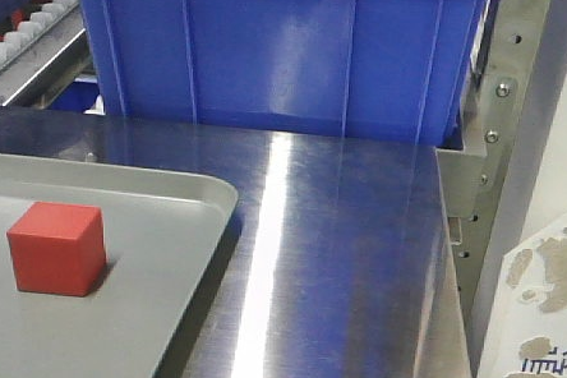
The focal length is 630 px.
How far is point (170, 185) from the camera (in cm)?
43.1
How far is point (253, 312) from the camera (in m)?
0.334
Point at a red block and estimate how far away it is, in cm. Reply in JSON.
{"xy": [58, 238], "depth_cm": 31.5}
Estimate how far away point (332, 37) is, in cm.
51.8
